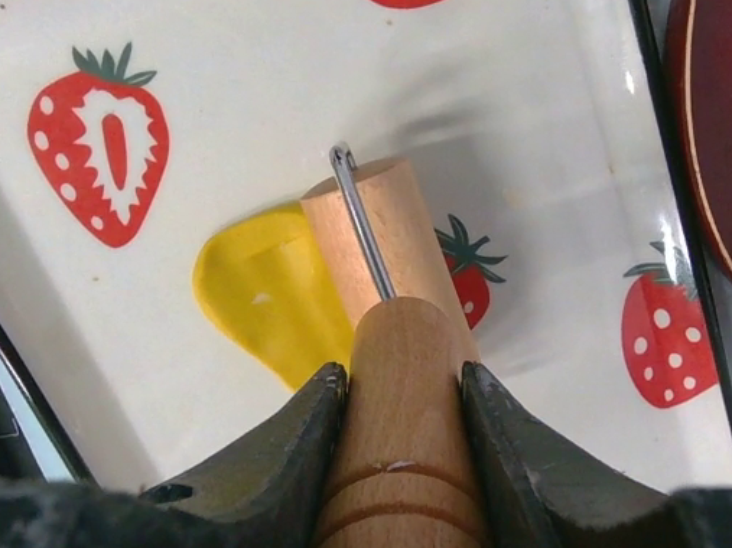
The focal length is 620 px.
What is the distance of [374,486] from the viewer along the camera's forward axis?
0.322 feet

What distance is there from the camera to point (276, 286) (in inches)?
9.54

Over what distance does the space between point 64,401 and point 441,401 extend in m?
0.179

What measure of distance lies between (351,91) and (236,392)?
0.413 ft

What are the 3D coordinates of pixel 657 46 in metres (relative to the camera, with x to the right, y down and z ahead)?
(0.121, -0.094, 0.253)

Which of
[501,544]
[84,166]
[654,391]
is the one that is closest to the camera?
[501,544]

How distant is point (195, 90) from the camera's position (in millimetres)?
229

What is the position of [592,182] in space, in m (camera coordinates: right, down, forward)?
(0.095, -0.038, 0.257)

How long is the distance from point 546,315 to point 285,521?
20.7cm

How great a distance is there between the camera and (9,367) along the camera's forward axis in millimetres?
226

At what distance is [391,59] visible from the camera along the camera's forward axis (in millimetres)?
237

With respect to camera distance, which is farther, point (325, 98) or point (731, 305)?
point (731, 305)

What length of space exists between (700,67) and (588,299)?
0.107 m

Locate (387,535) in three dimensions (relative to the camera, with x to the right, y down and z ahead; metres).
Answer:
(0.003, 0.038, 0.089)

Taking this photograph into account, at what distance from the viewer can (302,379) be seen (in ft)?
0.819

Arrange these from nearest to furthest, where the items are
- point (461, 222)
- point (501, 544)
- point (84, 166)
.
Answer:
point (501, 544) < point (84, 166) < point (461, 222)

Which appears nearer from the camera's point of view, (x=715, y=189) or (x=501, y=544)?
(x=501, y=544)

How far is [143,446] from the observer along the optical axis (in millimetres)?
250

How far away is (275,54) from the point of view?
23.1cm

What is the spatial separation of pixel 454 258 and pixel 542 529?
0.626 ft

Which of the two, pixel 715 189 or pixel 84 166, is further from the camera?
pixel 715 189

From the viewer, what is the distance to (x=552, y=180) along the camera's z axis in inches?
10.01

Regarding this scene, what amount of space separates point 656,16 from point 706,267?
111 millimetres
